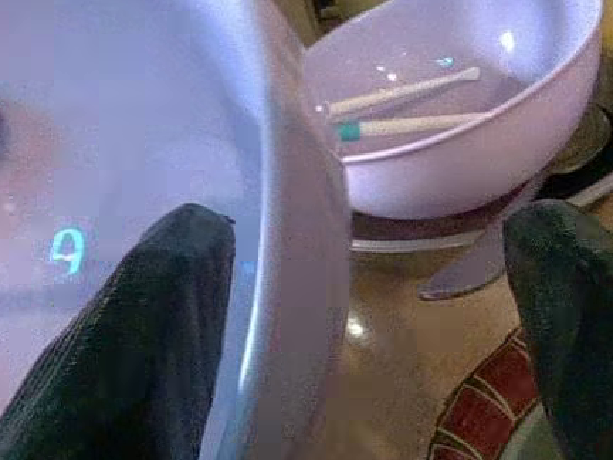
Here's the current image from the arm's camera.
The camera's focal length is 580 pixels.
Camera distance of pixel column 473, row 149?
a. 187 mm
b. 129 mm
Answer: a.
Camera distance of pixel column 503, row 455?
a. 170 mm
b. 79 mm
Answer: a.
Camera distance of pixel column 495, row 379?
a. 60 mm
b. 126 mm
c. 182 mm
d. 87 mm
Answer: c.
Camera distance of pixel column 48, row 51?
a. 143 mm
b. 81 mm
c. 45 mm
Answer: a.
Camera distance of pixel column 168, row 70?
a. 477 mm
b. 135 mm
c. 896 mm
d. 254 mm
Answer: b.
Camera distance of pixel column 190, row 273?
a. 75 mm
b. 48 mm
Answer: a.
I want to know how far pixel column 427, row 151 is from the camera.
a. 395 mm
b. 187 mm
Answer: b.
